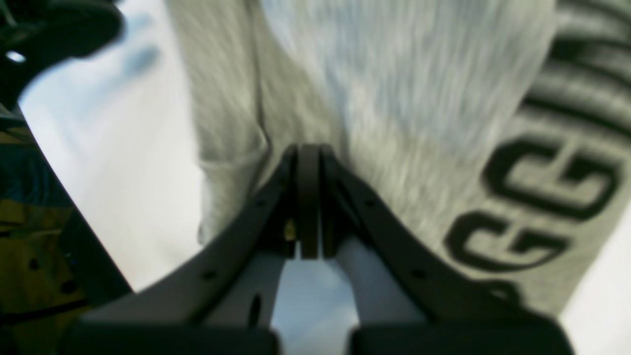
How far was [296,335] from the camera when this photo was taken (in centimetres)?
16.2

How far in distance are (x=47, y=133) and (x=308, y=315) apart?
0.332 metres

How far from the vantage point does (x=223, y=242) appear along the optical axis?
0.068 m

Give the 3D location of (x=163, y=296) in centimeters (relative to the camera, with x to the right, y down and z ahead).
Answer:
(-2.9, 2.3, 5.1)

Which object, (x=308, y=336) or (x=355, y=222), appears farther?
(x=308, y=336)

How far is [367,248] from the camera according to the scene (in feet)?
0.231

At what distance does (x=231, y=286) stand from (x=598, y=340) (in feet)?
0.504

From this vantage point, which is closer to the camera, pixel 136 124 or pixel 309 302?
pixel 309 302

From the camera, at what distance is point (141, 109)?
22.9 cm

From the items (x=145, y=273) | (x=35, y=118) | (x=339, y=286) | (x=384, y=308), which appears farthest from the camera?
(x=35, y=118)

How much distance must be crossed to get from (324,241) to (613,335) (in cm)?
12.8

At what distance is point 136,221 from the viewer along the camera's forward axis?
220mm

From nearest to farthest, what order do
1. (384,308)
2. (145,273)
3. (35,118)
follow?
(384,308) → (145,273) → (35,118)

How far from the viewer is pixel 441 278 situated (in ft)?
0.184

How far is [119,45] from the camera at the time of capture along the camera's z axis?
246 mm

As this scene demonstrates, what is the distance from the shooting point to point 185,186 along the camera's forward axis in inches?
7.99

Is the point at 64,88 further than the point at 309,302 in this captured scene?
Yes

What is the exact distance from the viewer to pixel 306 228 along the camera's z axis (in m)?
0.094

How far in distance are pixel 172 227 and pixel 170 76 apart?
122 millimetres

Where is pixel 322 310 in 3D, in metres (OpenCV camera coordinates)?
(0.004, 0.077, 0.157)

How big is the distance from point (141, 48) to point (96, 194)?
137 mm

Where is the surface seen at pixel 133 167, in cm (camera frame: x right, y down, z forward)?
(-15.3, -0.9, 22.7)

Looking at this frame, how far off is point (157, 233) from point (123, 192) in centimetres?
5.4
